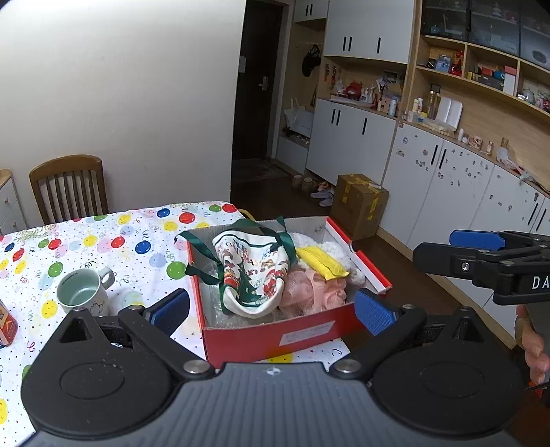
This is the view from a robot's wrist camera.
what depth is the box seen at (275,335) at
[m] Just the number.
0.296
How much distance lies between the balloon-print table seen at (138,241) and the spot at (288,300), point to point? [m] Just the number.
0.389
Depth to the balloon-print table seen at (138,241), please. [m] Just the number.
0.524
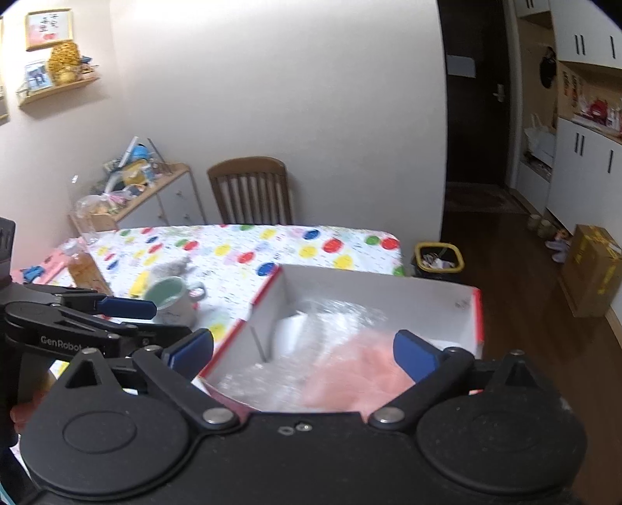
what depth is the bubble wrap seen at (342,315) at
[m] Just the number.
0.372
How much distance lies between the spot at (287,200) and the bubble wrap seen at (342,315), point to point? [m] Just the number.
0.964
Depth to the spot at (243,315), please. [m] Just the number.
0.478
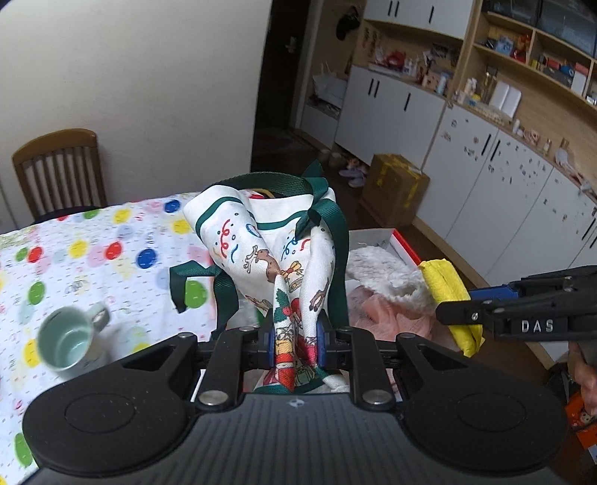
what depth is the spot at (445,234) at
[m] Just the number.
1.683
How much distance lies between the white Christmas-print cloth bag seen at (269,243) and the pale green mug seen at (71,341), point to point? [m] Just the number.
0.309
Depth to the dotted tablecloth seen at (112,239), please. [m] Just the number.
0.421
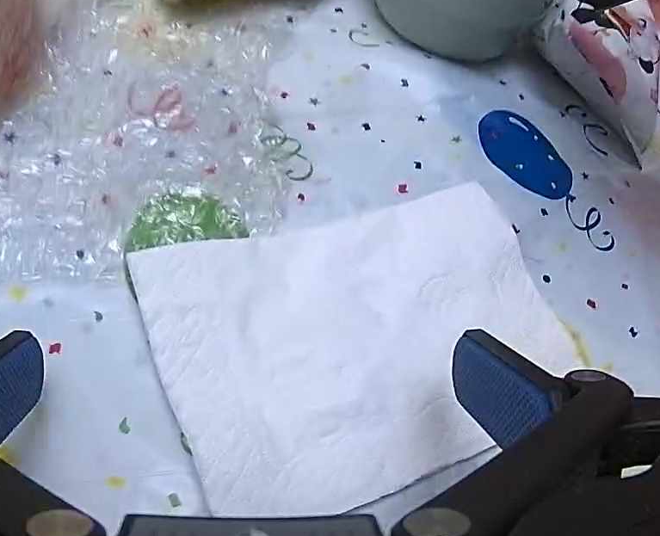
what depth is the white paper napkin seen at (342,341) at
[m] Just the number.
0.180
How much distance lies between the white paper napkin seen at (342,341) and the spot at (66,409), point to point? [m] Just the number.
0.077
Depth to the spot at (540,477), please. [m] Just the number.
0.073
